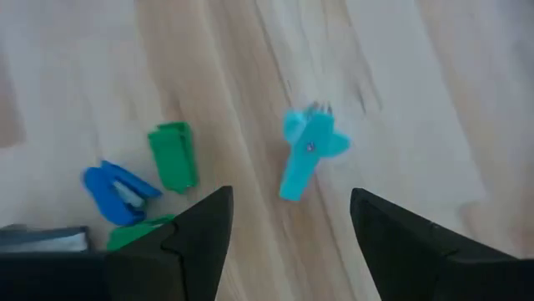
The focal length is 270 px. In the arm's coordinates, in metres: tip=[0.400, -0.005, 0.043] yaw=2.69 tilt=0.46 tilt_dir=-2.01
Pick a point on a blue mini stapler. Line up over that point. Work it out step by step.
Blue mini stapler: pixel (119, 191)
Going straight down, the gripper lands at: (288, 193)
Gap right in the image ≈ -0.095 m
Gap up in the image ≈ 0.001 m
Image right, in the arm's axes = (cos(yaw), sin(yaw)) = (cos(2.69), sin(2.69)) = (-0.900, 0.436)
Image up, in the arm's axes = (-sin(yaw), cos(yaw)) = (-0.436, -0.900)
Move = gap right × image right + gap up × image up = -0.095 × (-0.900, 0.436) + 0.001 × (-0.436, -0.900) = (0.085, -0.042) m
New position = tip + move = (0.400, -0.005) + (0.085, -0.042) = (0.485, -0.047) m
Length of the move = √(0.085² + (-0.042)²) = 0.095 m
Lined up before the move (within 0.02 m)? 0.095 ≥ 0.02, so no
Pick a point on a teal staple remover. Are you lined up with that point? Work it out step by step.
Teal staple remover: pixel (318, 142)
Going straight down, the gripper lands at: (288, 193)
Gap right in the image ≈ 0.013 m
Gap up in the image ≈ 0.025 m
Image right, in the arm's axes = (cos(yaw), sin(yaw)) = (cos(2.69), sin(2.69)) = (-0.900, 0.436)
Image up, in the arm's axes = (-sin(yaw), cos(yaw)) = (-0.436, -0.900)
Move = gap right × image right + gap up × image up = 0.013 × (-0.900, 0.436) + 0.025 × (-0.436, -0.900) = (-0.023, -0.017) m
New position = tip + move = (0.400, -0.005) + (-0.023, -0.017) = (0.377, -0.022) m
Length of the move = √((-0.023)² + (-0.017)²) = 0.029 m
Lined up (within 0.02 m)? 0.029 ≥ 0.02, so no
